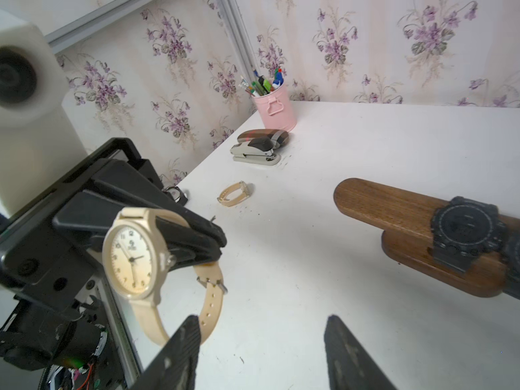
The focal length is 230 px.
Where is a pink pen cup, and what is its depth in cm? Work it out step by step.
Position in the image: (275, 109)
Opposite edges: (261, 118), (291, 105)
Apparent size = sqrt((291 - 261)**2 + (118 - 105)**2) = 33 px
Physical size ~ 8.5 cm
Distance from the camera = focal length * physical size / apparent size = 230 * 8.5 / 33 = 59.2 cm
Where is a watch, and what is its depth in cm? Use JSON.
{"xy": [469, 230], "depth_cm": 21.1}
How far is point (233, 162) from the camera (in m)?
0.644
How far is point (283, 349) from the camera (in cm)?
29.3
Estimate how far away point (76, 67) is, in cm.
52.0
